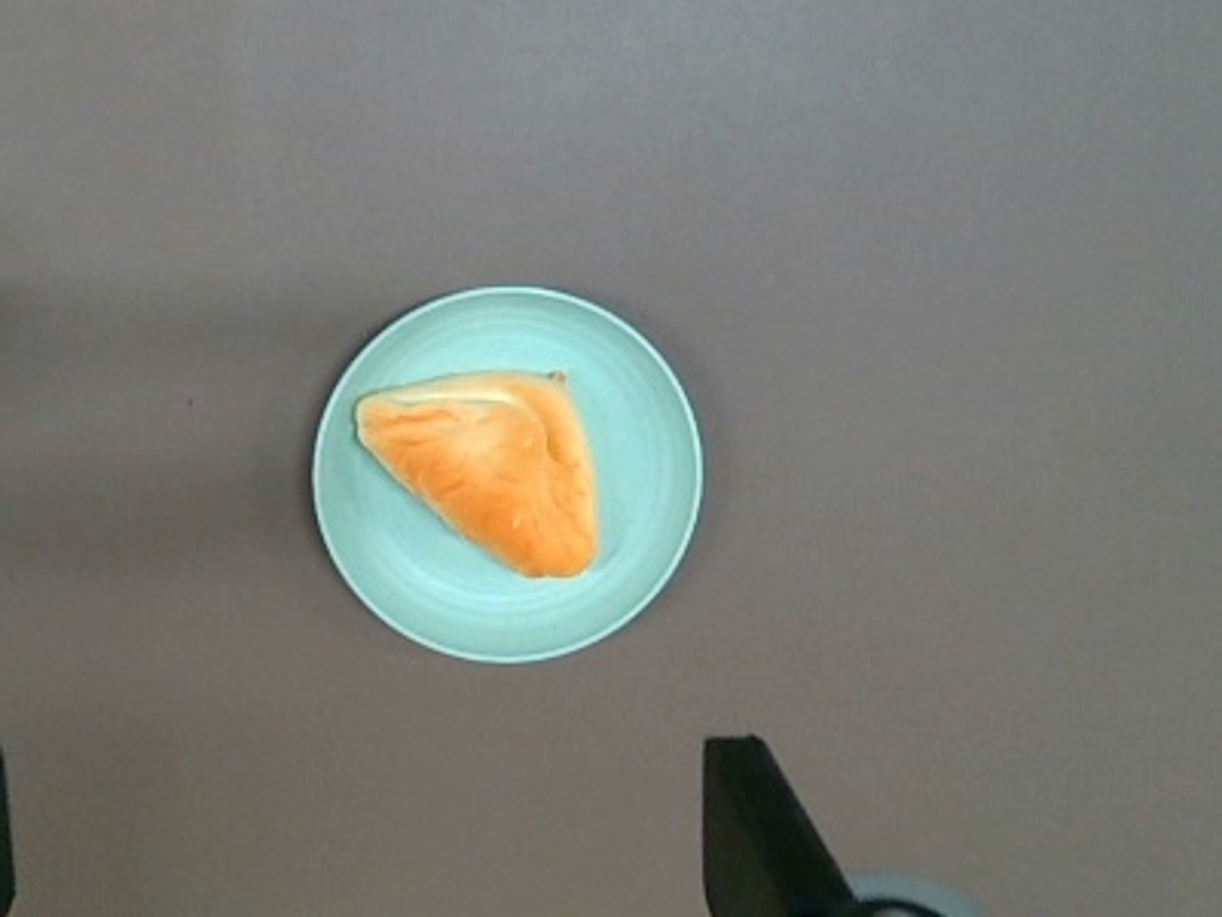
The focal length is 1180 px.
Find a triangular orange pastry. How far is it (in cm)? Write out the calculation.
Pixel: (493, 447)
Edge pixels: (395, 475), (594, 475)
Size in the image = 594 - 395 = 199 px
True size ≈ 10.2 cm
Depth = focal length * true size / size in the image = 1180 * 10.2 / 199 = 60.5 cm
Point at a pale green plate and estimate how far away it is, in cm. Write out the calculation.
Pixel: (404, 560)
Edge pixels: (316, 475), (701, 475)
Size in the image = 701 - 316 = 385 px
True size ≈ 20.0 cm
Depth = focal length * true size / size in the image = 1180 * 20.0 / 385 = 61.3 cm
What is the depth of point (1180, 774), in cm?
65.6
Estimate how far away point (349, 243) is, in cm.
60.7
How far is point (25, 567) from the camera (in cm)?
63.0
